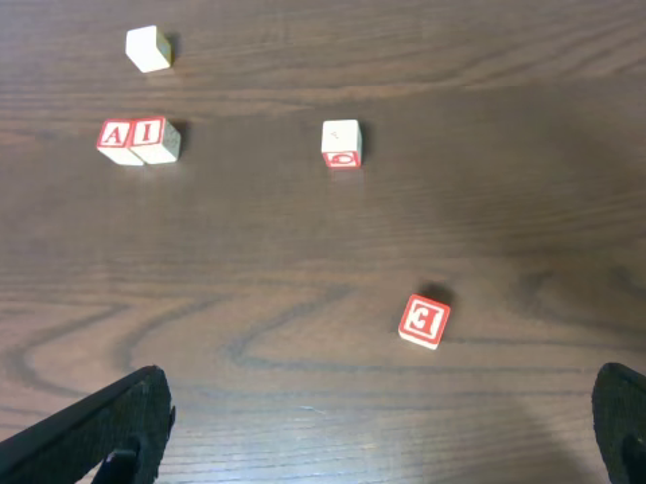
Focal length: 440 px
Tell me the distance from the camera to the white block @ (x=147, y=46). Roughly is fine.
Approx. 17 in
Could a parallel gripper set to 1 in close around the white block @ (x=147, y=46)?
No
